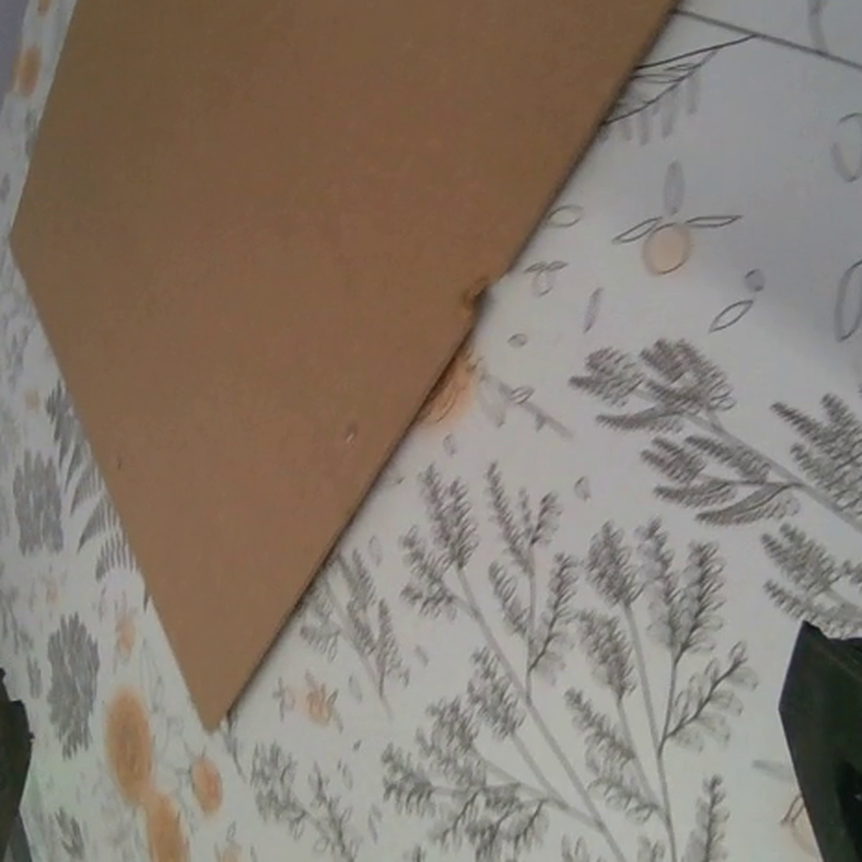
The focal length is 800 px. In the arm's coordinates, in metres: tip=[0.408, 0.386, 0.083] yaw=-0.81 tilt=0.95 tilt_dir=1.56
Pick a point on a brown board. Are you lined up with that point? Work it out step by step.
Brown board: pixel (321, 128)
Spot straight below the gripper: (686, 652)
Error right in the picture ≈ -0.098 m
Error up in the picture ≈ 0.140 m
Picture right, in the arm's axes = (cos(yaw), sin(yaw)) = (cos(-0.81), sin(-0.81)) = (0.689, -0.724)
Picture up, in the arm's axes = (-sin(yaw), cos(yaw)) = (0.724, 0.689)
Move = error right × picture right + error up × picture up = -0.098 × (0.689, -0.724) + 0.140 × (0.724, 0.689) = (0.034, 0.167) m
Goal = tip + move = (0.408, 0.386) + (0.034, 0.167) = (0.442, 0.553) m
Distance to move = √(0.034² + 0.167²) = 0.170 m
Lined up (within 0.02 m)? 0.170 ≥ 0.02, so no
